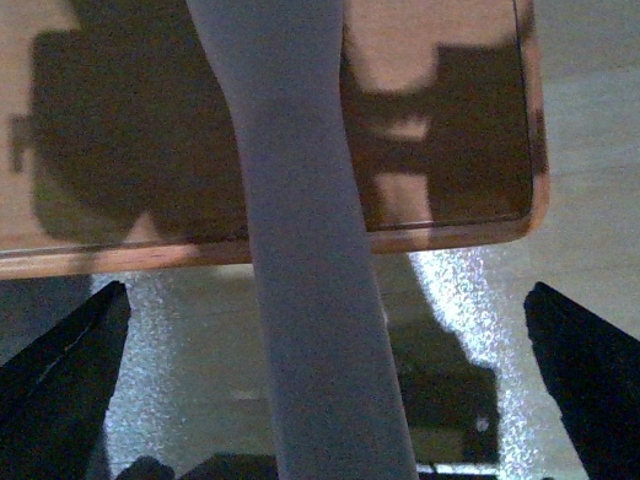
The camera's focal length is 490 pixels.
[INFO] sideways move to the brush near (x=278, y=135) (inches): left 0.4
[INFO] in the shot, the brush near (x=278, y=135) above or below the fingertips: above
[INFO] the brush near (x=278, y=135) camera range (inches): 4.4
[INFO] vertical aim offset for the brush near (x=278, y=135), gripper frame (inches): up 1.0
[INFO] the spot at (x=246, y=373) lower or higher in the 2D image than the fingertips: lower
